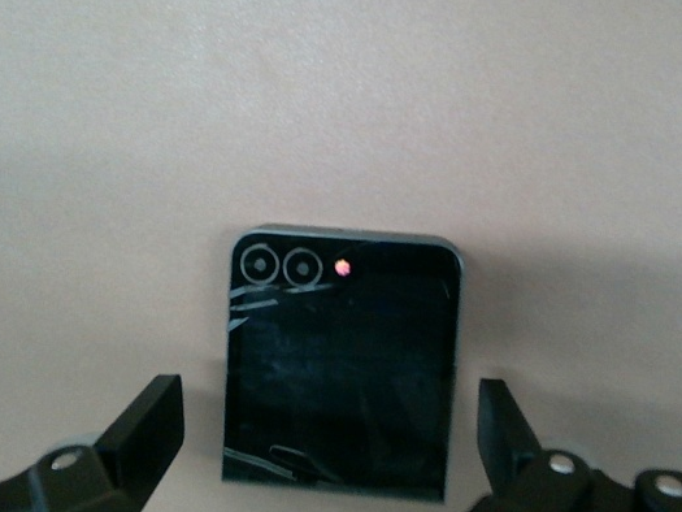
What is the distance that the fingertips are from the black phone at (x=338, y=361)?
about 12 millimetres
